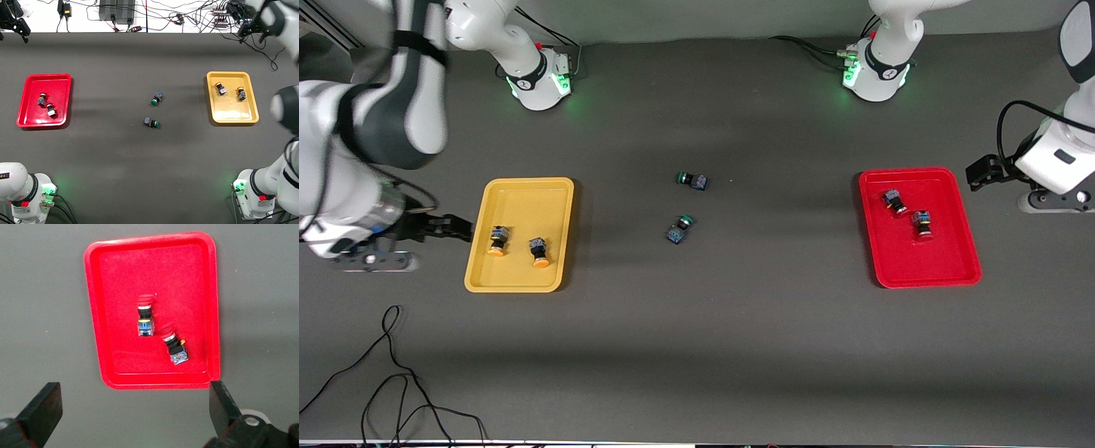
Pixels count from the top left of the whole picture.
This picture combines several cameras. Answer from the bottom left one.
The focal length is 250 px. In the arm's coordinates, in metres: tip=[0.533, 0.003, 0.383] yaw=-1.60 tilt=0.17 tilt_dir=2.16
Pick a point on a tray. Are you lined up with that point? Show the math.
Tray: at (95, 313)
Going straight down, the gripper lands at: (173, 297)
Error right in the picture ≈ -0.171 m
Error up in the picture ≈ -0.034 m
Picture right, in the arm's axes = (cos(yaw), sin(yaw)) = (cos(-1.60), sin(-1.60)) = (-0.029, -1.000)
Picture up, in the arm's axes = (-sin(yaw), cos(yaw)) = (1.000, -0.029)
Move = error right · picture right + error up · picture up = -0.171 · (-0.029, -1.000) + (-0.034) · (1.000, -0.029) = (-0.029, 0.172) m
Goal = tip + move = (0.533, 0.003) + (-0.029, 0.172) = (0.504, 0.175) m
Distance to move = √((-0.029)² + 0.172²) = 0.174 m
Lined up (within 0.02 m)? 0.174 ≥ 0.02, so no
